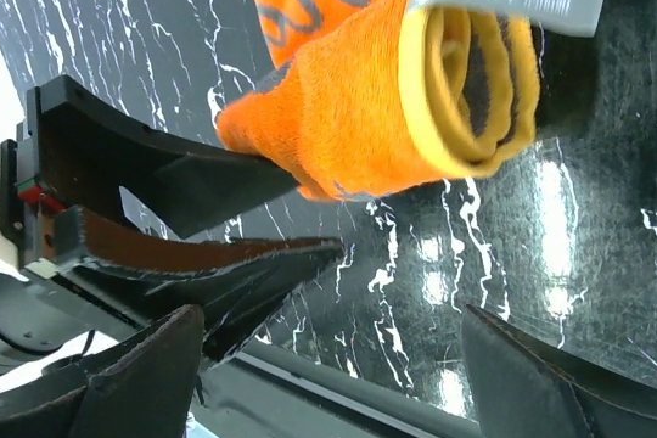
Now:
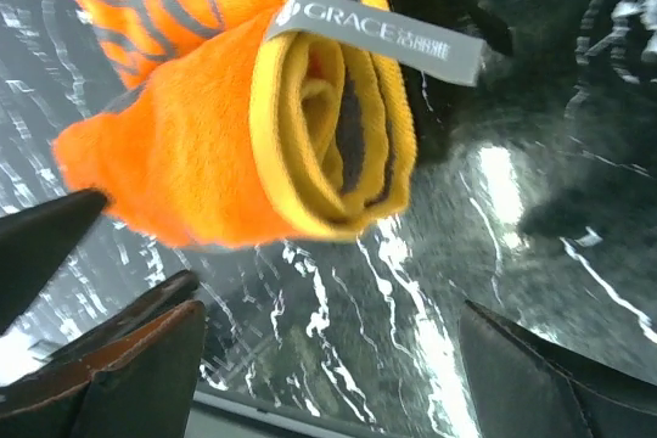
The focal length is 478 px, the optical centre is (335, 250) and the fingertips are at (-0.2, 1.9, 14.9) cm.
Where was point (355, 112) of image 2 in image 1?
[480, 63]
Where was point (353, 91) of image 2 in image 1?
[477, 44]
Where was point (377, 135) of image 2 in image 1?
[502, 81]
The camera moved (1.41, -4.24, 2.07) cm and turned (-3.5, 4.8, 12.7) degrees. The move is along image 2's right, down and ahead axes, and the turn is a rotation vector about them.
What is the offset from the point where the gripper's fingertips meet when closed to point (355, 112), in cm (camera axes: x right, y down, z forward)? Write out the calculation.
Match in image 1: (480, 63)
Lens distortion: small
Corrected for the turn = (480, 63) rotated by (3.5, -4.8, -12.7) degrees = (393, 9)
Shift in y = 9 - 112 = -103 px
Pixels from centre = 9 - 250 = -241 px
Depth = (focal length * move down - pixels from centre * move ahead) / shift = (478 * (-4.24) - (-241) * 2.07) / (-103) = (-2026.72 - (-498.87)) / (-103) = -1527.85 / (-103) = 14.8 cm
Right of the camera = (x - centre x) * depth / focal length = (355 - 335) * 14.8 / 478 = 0.6 cm
Down from the camera = (y - centre y) * depth / focal length = (112 - 250) * 14.8 / 478 = -4.3 cm
From the fingertips = (right, down, depth) - fingertips = (0.6, -4.3, 14.8) - (-0.2, 1.9, 14.9) = (0.8, -6.2, -0.1) cm
Would the fingertips close on that exact spot? no
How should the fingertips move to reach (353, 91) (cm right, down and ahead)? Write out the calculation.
Match in image 1: (477, 44)
Lens distortion: small
Corrected for the turn = (477, 44) rotated by (3.5, -4.8, -12.7) degrees = (386, -10)
Shift in y = -10 - 91 = -101 px
Pixels from centre = -10 - 250 = -260 px
Depth = (focal length * move down - pixels from centre * move ahead) / shift = (478 * (-4.24) - (-260) * 2.07) / (-101) = (-2026.72 - (-538.2)) / (-101) = -1488.52 / (-101) = 14.7 cm
Right of the camera = (x - centre x) * depth / focal length = (353 - 335) * 14.7 / 478 = 0.6 cm
Down from the camera = (y - centre y) * depth / focal length = (91 - 250) * 14.7 / 478 = -4.9 cm
From the fingertips = (right, down, depth) - fingertips = (0.6, -4.9, 14.7) - (-0.2, 1.9, 14.9) = (0.8, -6.8, -0.2) cm
Would the fingertips close on that exact spot? no
